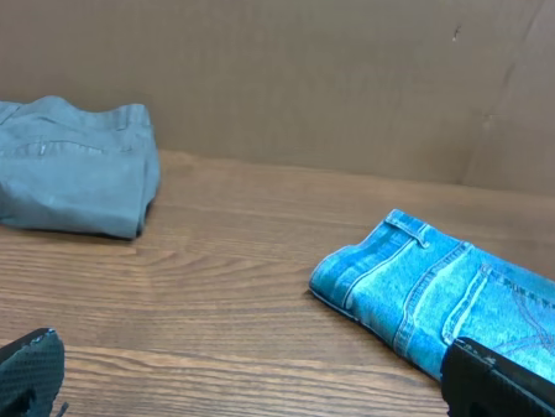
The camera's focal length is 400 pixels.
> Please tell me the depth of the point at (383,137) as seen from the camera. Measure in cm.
around 61.0 cm
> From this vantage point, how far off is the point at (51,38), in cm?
around 50.4 cm
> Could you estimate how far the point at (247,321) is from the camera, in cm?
around 32.7 cm
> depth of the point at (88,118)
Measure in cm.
around 50.7 cm
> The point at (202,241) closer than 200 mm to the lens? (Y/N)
N
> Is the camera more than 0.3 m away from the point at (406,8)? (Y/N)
Y
